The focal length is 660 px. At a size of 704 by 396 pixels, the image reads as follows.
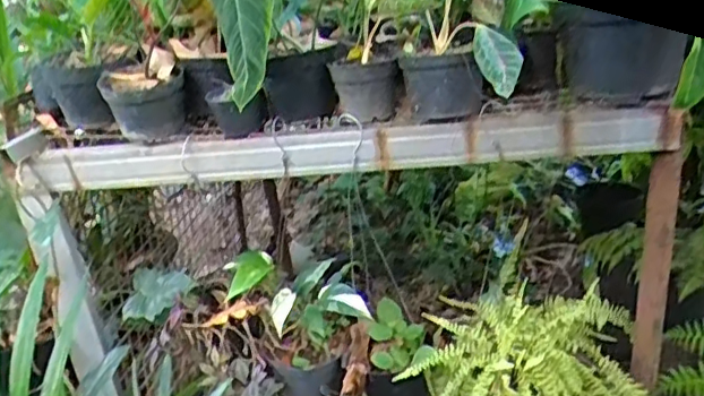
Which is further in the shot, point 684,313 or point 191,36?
point 684,313

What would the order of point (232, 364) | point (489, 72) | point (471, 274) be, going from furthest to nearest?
point (471, 274) → point (232, 364) → point (489, 72)

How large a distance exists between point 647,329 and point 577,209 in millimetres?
1002

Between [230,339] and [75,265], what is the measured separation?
0.346m

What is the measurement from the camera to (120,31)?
1.340m

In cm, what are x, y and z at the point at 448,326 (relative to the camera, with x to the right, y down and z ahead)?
(17.9, 23.8, 122.9)

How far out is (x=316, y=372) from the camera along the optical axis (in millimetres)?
1265

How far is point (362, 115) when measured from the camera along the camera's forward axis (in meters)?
1.139

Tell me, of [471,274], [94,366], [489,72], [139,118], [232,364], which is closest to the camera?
[489,72]

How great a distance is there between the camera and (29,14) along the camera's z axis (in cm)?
127.0

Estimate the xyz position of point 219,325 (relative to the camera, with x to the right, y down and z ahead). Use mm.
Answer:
(-252, 241, 1255)

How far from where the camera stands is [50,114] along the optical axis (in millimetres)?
1303

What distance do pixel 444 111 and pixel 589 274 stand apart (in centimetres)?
147.5

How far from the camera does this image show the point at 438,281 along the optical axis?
9.010 ft

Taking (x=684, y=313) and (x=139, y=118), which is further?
(x=684, y=313)

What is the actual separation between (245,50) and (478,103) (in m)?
0.380

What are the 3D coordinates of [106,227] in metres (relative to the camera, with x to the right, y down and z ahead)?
(-0.754, 0.092, 2.038)

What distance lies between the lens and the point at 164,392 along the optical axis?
1.329 m

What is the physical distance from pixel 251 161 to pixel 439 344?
1.591 feet

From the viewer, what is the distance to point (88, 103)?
122.6 centimetres

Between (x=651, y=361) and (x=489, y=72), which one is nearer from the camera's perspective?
(x=489, y=72)

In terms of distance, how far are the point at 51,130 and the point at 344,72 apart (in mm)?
612

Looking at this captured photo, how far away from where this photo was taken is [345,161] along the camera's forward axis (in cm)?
116.3
